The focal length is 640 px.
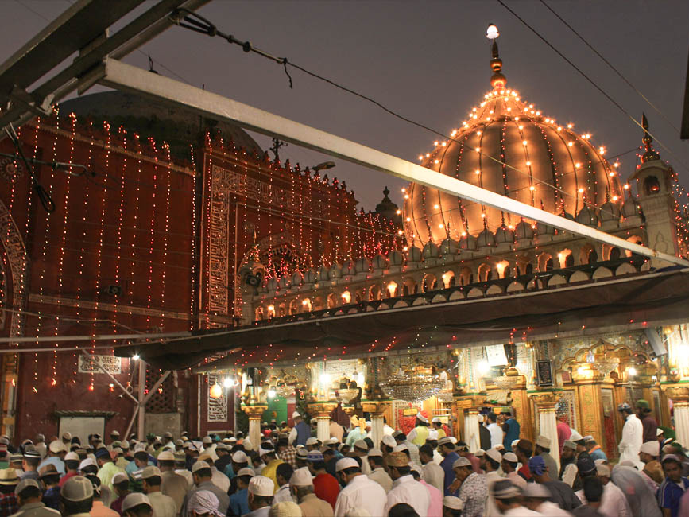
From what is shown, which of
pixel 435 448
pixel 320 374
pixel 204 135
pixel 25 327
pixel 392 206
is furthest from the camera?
pixel 392 206

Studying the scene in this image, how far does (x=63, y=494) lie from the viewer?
418 cm

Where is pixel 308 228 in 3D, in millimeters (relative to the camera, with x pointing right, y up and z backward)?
(-1209, 1010, -21533)

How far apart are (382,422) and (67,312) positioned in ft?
29.4

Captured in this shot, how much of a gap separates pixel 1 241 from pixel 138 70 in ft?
44.7

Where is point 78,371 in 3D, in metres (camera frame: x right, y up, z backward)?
(-6.56, -2.77, -15.75)

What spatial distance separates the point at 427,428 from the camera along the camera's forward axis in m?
11.0

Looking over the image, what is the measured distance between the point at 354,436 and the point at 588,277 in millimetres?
5610

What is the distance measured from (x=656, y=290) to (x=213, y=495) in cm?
535

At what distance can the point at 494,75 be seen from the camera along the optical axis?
49.4ft

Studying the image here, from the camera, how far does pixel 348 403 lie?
11680 millimetres

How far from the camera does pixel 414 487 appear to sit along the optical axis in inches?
205

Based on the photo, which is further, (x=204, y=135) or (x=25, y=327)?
(x=204, y=135)

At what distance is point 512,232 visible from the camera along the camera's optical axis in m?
10.1

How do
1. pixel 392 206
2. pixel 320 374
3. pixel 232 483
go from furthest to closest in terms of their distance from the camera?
pixel 392 206 → pixel 320 374 → pixel 232 483

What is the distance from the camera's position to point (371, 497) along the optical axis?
16.7 ft

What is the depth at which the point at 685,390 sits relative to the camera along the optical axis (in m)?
8.12

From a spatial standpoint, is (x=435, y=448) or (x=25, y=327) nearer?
(x=435, y=448)

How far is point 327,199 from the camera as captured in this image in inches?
870

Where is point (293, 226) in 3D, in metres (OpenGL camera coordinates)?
(-1.67, 1.06, -20.98)

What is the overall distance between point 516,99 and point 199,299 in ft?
33.1

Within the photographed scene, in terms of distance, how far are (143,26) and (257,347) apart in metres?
8.11

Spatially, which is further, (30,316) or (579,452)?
(30,316)
